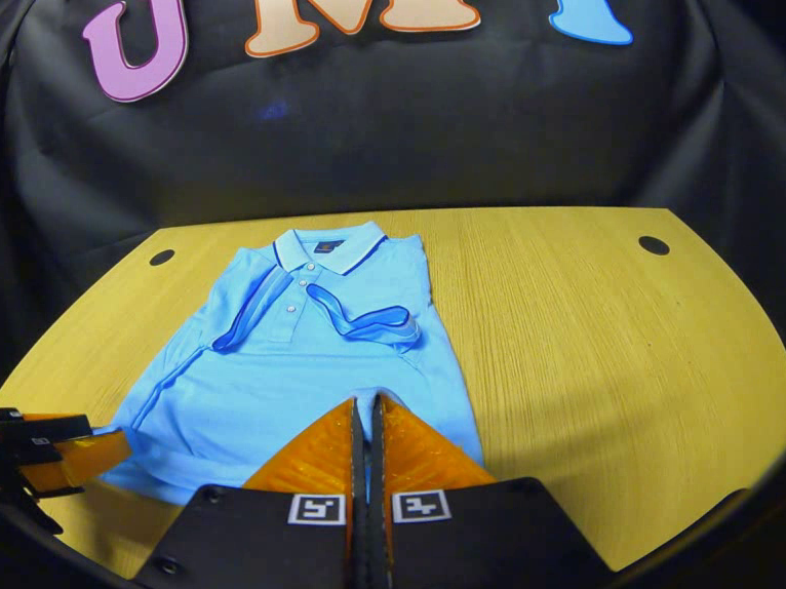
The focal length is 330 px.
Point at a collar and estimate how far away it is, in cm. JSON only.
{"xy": [362, 237], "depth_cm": 47.6}
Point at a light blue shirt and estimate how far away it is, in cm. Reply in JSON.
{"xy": [312, 332], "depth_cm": 33.0}
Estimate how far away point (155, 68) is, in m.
0.379
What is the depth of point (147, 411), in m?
0.246
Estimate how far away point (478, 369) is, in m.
0.261
